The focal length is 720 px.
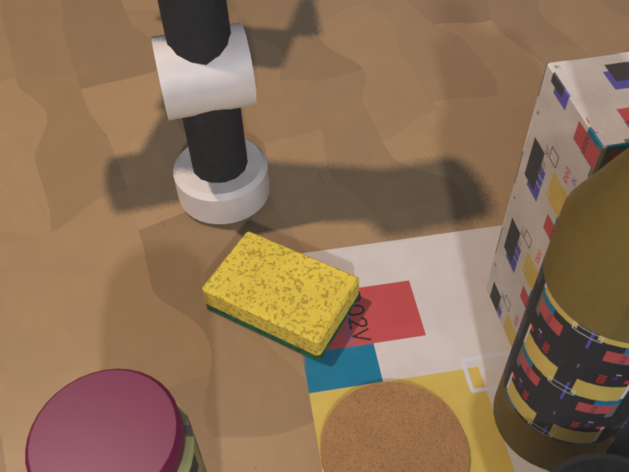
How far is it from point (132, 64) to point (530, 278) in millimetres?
465

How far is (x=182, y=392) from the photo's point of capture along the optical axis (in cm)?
49.0

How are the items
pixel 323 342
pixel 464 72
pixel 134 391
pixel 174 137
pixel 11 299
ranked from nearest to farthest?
pixel 134 391, pixel 323 342, pixel 11 299, pixel 174 137, pixel 464 72

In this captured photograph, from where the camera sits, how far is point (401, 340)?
51.3cm

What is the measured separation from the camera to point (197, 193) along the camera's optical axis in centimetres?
56.3

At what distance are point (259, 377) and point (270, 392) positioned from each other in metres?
0.01

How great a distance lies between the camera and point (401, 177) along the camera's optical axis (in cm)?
61.7

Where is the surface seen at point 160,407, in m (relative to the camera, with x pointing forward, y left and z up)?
(0.323, 0.069, -0.076)

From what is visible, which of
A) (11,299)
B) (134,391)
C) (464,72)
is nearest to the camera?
(134,391)

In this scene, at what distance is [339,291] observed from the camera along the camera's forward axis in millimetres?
509

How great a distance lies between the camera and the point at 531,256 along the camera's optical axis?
447 mm

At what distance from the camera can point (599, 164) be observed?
0.35 m

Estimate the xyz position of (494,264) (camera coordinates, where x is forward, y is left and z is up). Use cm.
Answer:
(51.5, -12.8, -2.0)

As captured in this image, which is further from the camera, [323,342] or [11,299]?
[11,299]

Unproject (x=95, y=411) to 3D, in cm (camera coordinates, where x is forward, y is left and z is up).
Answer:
(32.2, 9.8, -7.8)

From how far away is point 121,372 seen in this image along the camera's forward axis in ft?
1.10

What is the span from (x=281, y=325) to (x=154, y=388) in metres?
0.17

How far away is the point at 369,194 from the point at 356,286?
4.51 inches

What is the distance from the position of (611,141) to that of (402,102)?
0.35 m

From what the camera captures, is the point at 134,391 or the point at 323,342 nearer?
the point at 134,391

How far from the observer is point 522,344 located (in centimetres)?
40.3

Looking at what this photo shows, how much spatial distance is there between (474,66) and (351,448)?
1.371ft
